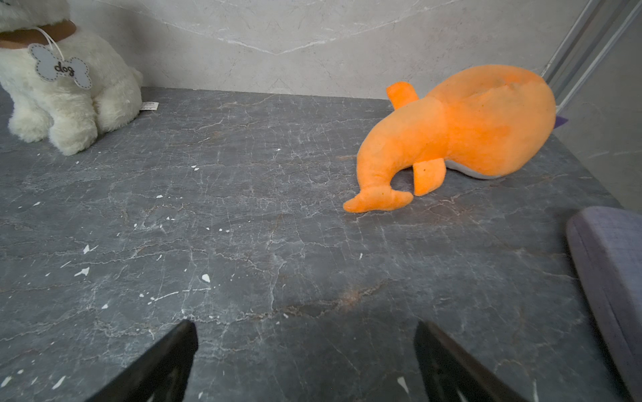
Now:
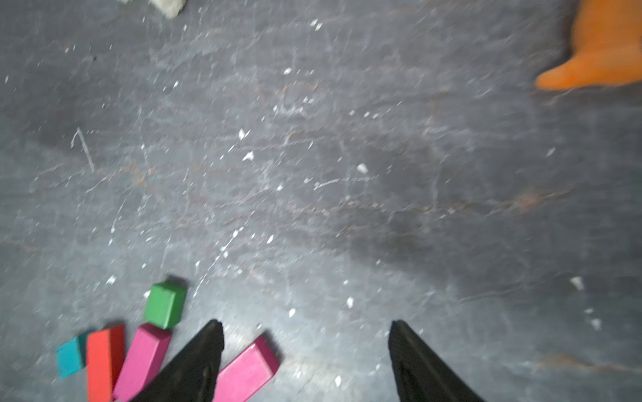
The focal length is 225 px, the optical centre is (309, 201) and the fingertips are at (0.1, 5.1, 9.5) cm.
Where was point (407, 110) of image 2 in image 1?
[255, 226]
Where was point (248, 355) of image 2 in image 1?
out of view
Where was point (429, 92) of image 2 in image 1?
[273, 214]
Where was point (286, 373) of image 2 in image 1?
out of view
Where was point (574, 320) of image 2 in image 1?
out of view
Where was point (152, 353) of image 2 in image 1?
out of view
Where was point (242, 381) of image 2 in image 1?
out of view
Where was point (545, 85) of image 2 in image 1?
[349, 209]
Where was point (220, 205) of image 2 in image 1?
[9, 337]
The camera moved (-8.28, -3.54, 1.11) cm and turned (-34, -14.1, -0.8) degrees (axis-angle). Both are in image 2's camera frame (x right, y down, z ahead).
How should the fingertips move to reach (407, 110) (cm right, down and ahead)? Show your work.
In image 1: (255, 226)
Lens distortion: small
Without the rotation = (255, 226) rotated by (34, 14.1, 0.8) degrees = (311, 83)
Parallax in x = 311 − 407 = -96 px
Pixels from centre = 311 − 309 = 2 px
Depth = (focal length × move right − pixels from centre × move ahead) / parallax = (225 × (-8.28) − 2 × 1.11) / (-96) = (-1863 − 2.22) / (-96) = -1865.22 / (-96) = 19.4 cm
Right of the camera ≈ 8.5 cm
Down from the camera ≈ -7.3 cm
From the fingertips = (right, down, depth) − fingertips = (8.5, -7.3, 19.4) − (0.1, 5.1, 9.5) = (8.4, -12.4, 9.9) cm
Between the fingers? no
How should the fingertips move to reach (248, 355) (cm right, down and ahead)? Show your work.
In image 1: out of view, so can't triangulate
Estimated depth ≈ 18.2 cm
Right of the camera ≈ -4.9 cm
Down from the camera ≈ 11.6 cm
From the fingertips = (right, down, depth) − fingertips = (-4.9, 11.6, 18.2) − (0.1, 5.1, 9.5) = (-5.0, 6.5, 8.7) cm
Between the fingers? no
